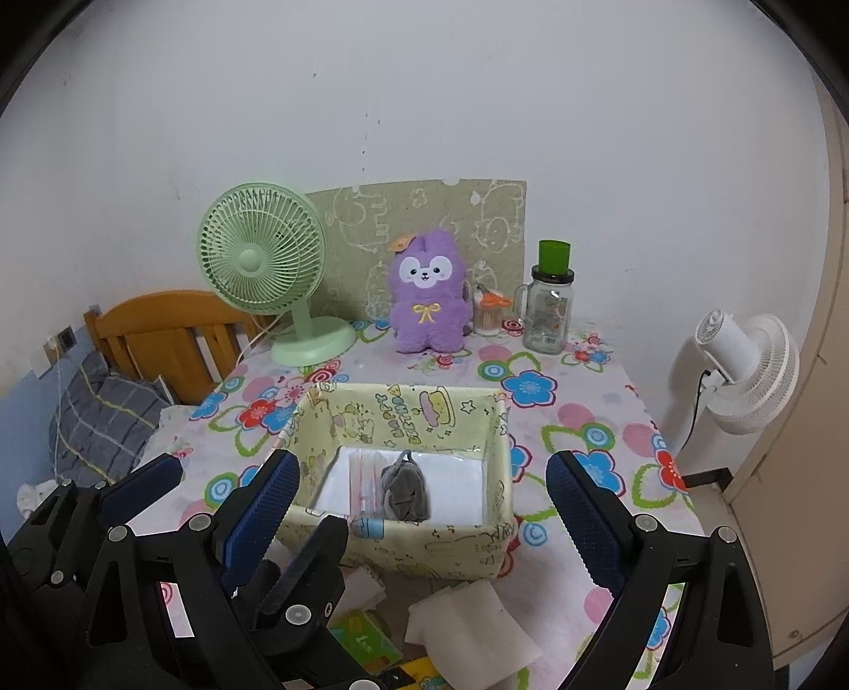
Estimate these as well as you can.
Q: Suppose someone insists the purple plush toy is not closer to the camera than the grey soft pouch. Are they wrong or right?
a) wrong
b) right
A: b)
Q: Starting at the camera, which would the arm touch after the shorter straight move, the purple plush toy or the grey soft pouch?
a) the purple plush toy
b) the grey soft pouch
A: b)
